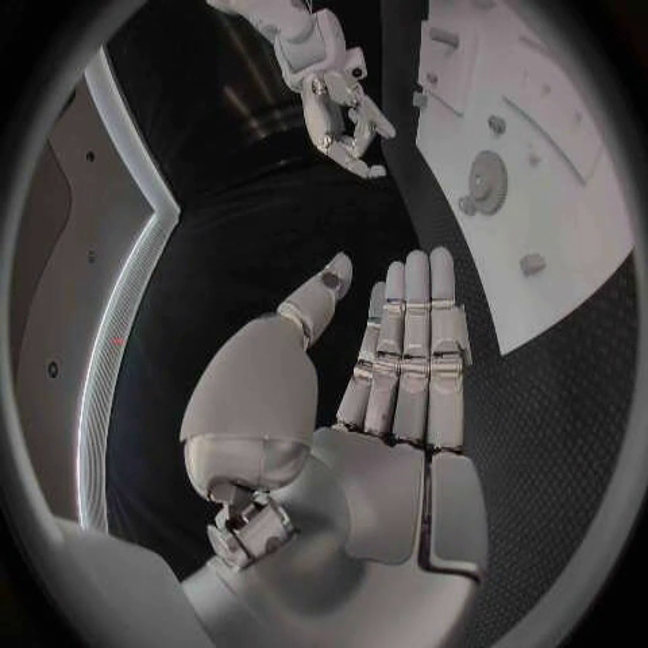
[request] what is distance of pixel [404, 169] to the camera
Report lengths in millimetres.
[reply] That's 450 millimetres.
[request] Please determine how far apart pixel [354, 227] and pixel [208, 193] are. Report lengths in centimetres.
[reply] About 140.8 centimetres apart.
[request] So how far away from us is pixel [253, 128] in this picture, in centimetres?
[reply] Close to 98.9 centimetres.
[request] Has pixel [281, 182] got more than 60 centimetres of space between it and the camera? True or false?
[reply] True
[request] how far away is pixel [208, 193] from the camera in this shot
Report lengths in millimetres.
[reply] Depth: 1332 millimetres.
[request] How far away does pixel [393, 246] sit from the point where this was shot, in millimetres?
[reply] Around 861 millimetres.
